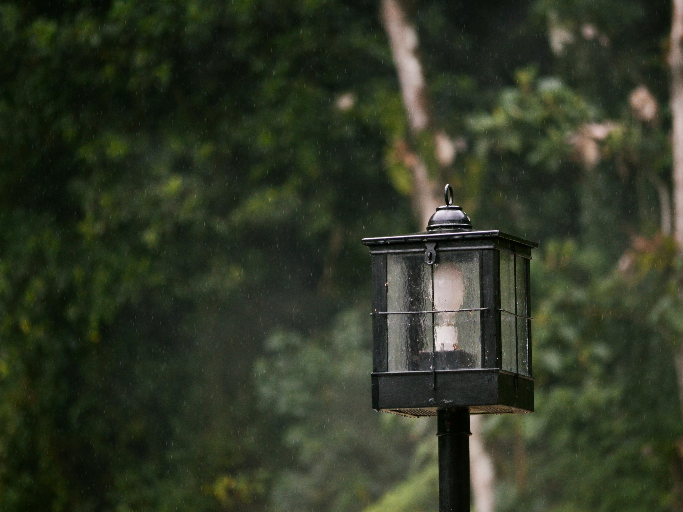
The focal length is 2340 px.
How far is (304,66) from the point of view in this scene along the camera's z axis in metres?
24.0

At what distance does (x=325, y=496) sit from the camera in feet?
82.1

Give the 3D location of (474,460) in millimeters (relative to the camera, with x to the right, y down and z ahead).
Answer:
(1200, 1854, 21165)

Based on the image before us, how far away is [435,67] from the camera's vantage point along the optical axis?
24635 mm

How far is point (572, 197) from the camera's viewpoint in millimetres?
24220

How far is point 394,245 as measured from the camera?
6.84 m

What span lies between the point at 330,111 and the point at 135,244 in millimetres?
2504

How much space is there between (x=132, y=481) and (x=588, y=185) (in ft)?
20.5

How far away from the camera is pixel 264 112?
78.4 feet

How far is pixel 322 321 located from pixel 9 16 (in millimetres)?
6431

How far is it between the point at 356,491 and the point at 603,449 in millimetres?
5343

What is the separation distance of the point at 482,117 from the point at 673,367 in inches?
105

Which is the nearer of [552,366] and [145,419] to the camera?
[552,366]

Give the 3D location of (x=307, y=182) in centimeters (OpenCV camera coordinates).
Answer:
(-36, -78, 2474)

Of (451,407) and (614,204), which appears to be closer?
(451,407)

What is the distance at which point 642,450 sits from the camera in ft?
63.1

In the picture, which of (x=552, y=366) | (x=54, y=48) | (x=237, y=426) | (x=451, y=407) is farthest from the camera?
(x=237, y=426)

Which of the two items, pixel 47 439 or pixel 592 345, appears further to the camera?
pixel 47 439

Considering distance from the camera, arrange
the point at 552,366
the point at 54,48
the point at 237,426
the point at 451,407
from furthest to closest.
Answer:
the point at 237,426, the point at 54,48, the point at 552,366, the point at 451,407

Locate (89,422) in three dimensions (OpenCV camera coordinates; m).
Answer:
(-2.67, 1.77, 24.86)

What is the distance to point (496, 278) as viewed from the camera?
6.68 meters

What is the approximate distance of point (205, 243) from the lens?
25.5 meters

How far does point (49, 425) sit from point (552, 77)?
6.24 metres
